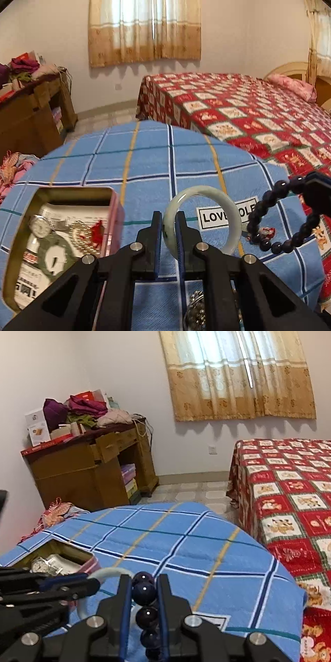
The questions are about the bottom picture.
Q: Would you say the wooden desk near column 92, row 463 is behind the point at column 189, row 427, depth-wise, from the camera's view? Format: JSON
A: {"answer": false}
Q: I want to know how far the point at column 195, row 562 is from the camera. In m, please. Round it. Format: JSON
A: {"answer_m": 0.30}
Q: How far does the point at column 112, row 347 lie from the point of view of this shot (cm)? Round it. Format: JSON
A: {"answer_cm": 190}
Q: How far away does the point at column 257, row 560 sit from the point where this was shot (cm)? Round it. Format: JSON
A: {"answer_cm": 27}
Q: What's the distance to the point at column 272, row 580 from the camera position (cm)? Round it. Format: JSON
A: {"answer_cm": 21}
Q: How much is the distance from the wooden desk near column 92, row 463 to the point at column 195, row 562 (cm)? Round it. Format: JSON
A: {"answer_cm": 111}
